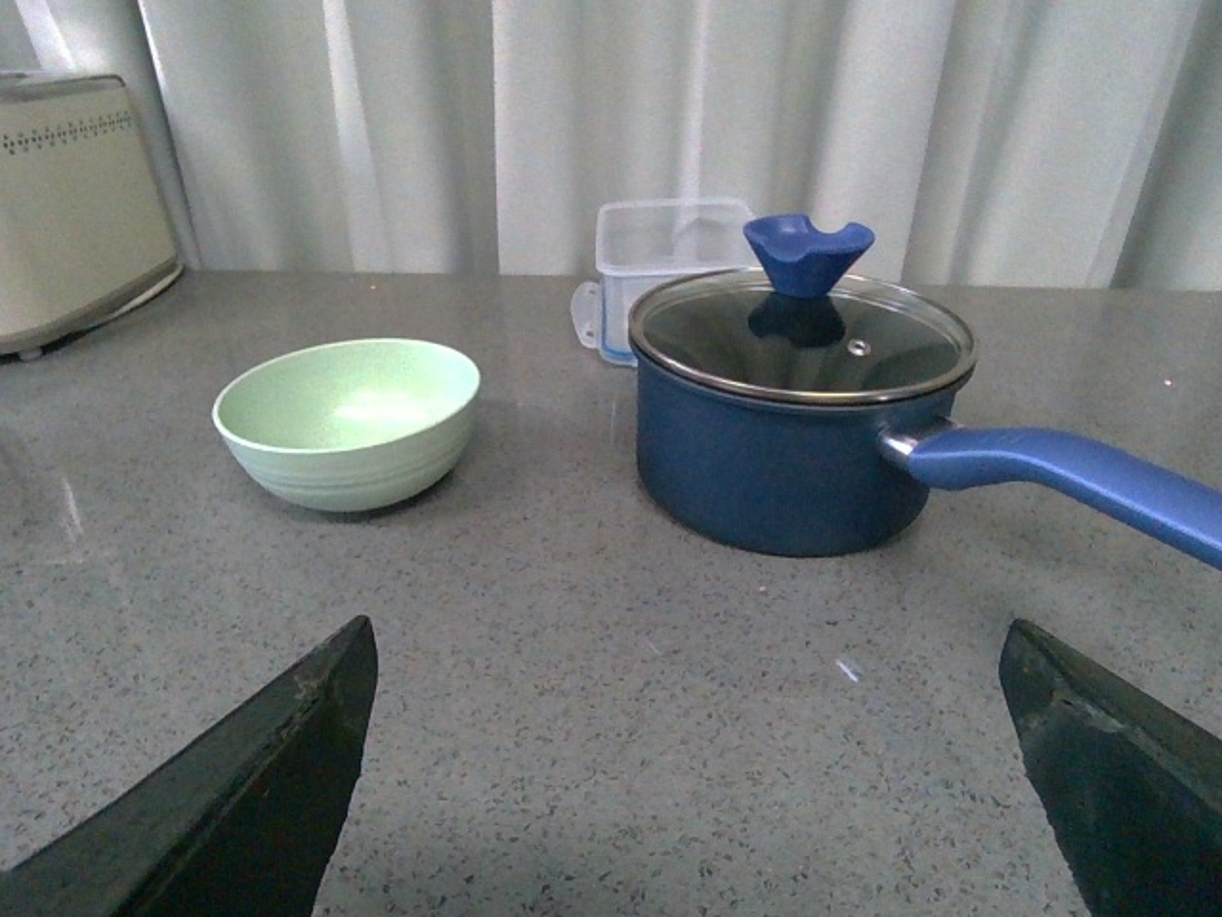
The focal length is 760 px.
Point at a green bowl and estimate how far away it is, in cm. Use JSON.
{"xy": [350, 425], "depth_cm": 45.4}
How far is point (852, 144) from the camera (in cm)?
68.3
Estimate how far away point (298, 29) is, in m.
0.663
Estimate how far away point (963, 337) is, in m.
0.368
